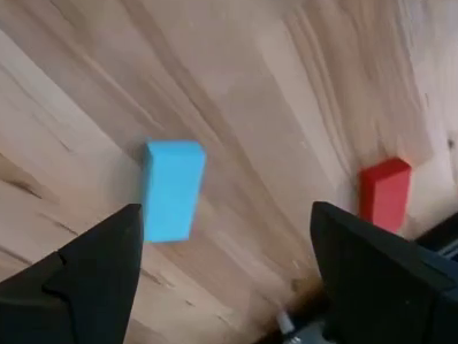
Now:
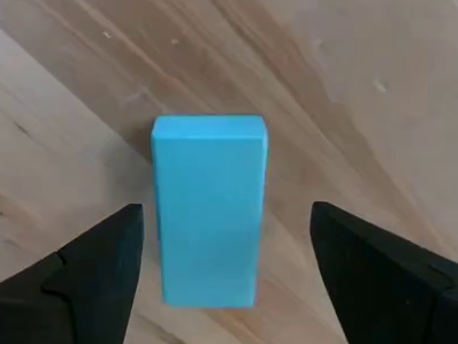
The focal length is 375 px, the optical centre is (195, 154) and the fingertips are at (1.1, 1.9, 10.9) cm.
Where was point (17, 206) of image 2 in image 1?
[52, 192]
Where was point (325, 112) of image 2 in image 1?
[229, 141]
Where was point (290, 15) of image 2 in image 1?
[217, 96]
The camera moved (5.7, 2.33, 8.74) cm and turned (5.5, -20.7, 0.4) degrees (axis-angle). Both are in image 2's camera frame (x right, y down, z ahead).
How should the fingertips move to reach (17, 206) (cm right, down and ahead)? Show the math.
Same point in image 1: (52, 192)
Lens distortion: small
With the camera's turn undone = (52, 192) rotated by (-5.5, 20.7, -0.4) degrees = (193, 226)
Parallax in x = 193 - 17 = 176 px
Pixels from centre = 193 - 195 = -2 px
Depth = (focal length × move right - pixels from centre × move ahead) / parallax = (375 × 5.7 - (-2) × 8.74) / 176 = (2137.5 - (-17.48)) / 176 = 2154.98 / 176 = 12.2 cm
Right of the camera = (x - centre x) × depth / focal length = (17 - 195) × 12.2 / 375 = -5.8 cm
Down from the camera = (y - centre y) × depth / focal length = (206 - 154) × 12.2 / 375 = 1.7 cm
From the fingertips = (right, down, depth) - fingertips = (-5.8, 1.7, 12.2) - (1.1, 1.9, 10.9) = (-6.9, -0.2, 1.3) cm
If I closed now, would that point be between the fingertips? no
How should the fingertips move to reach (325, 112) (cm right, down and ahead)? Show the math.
Same point in image 1: (229, 141)
Lens distortion: small
With the camera's turn undone = (229, 141) rotated by (-5.5, 20.7, -0.4) degrees = (377, 177)
Parallax in y = 177 - 112 = 65 px
Pixels from centre = 177 - 154 = 23 px
Depth = (focal length × move down - pixels from centre × move ahead) / parallax = (375 × 2.33 - 23 × 8.74) / 65 = (873.75 - 201.02) / 65 = 672.73 / 65 = 10.3 cm
Right of the camera = (x - centre x) × depth / focal length = (325 - 195) × 10.3 / 375 = 3.6 cm
Down from the camera = (y - centre y) × depth / focal length = (112 - 154) × 10.3 / 375 = -1.2 cm
From the fingertips = (right, down, depth) - fingertips = (3.6, -1.2, 10.3) - (1.1, 1.9, 10.9) = (2.5, -3.1, -0.6) cm
If I closed now, would that point be between the fingertips? no
